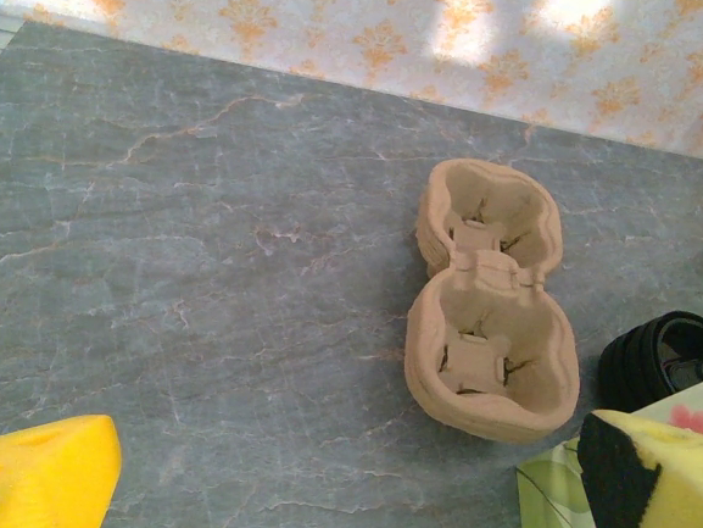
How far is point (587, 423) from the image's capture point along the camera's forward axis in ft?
0.30

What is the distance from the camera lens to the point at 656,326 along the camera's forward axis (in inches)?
13.32

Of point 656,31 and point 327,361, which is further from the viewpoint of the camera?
point 656,31

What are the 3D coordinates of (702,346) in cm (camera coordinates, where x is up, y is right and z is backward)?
(-6.1, 25.9, -35.7)

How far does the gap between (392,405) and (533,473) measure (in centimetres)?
9.9

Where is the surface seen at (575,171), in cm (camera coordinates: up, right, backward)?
(10.2, 24.6, -52.9)

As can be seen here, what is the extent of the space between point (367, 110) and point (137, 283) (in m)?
0.30

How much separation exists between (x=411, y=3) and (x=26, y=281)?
426mm

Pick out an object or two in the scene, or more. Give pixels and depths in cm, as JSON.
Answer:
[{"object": "brown pulp cup carrier", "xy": [491, 321], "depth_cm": 34.2}]

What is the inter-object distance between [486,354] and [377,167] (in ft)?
0.69

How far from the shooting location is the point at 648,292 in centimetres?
45.2

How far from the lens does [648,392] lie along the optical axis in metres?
0.33

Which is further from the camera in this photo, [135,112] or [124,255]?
[135,112]

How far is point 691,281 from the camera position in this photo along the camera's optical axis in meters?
0.47

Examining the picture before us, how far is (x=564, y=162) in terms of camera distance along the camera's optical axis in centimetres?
53.3

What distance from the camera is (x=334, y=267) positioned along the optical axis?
39.1 cm

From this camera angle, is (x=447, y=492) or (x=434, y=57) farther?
(x=434, y=57)

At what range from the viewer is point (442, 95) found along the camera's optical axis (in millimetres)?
561
